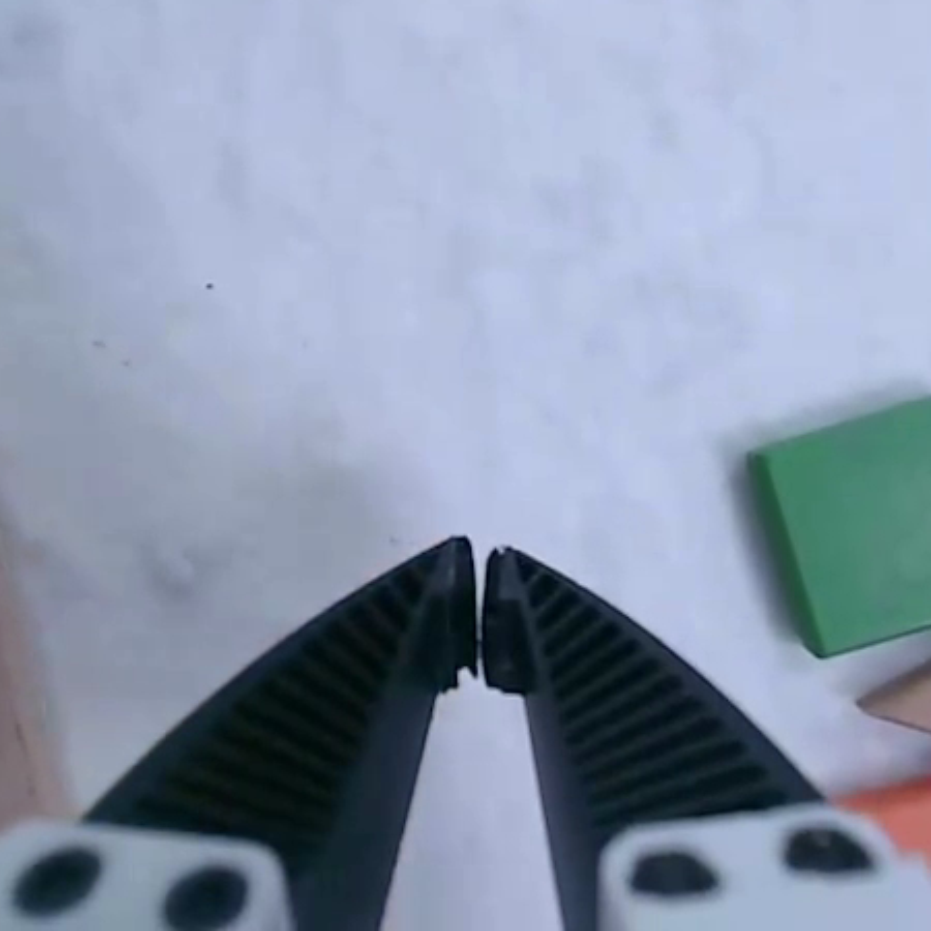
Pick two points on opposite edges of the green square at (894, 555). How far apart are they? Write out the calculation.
Physical size ≈ 3.7 cm
Edge pixels: (856, 419), (916, 630)
Size in pixels = √((916 − 856)² + (630 − 419)²) = 219 px
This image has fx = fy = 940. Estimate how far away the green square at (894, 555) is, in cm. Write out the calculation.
Depth = focal length × physical size ÷ size in pixels = 940 × 3.7 ÷ 219 = 15.9 cm
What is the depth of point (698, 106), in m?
0.167
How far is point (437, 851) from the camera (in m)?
0.173
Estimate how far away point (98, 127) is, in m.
0.173
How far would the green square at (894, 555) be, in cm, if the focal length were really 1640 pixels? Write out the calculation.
Depth = focal length × physical size ÷ size in pixels = 1640 × 3.7 ÷ 219 = 27.7 cm
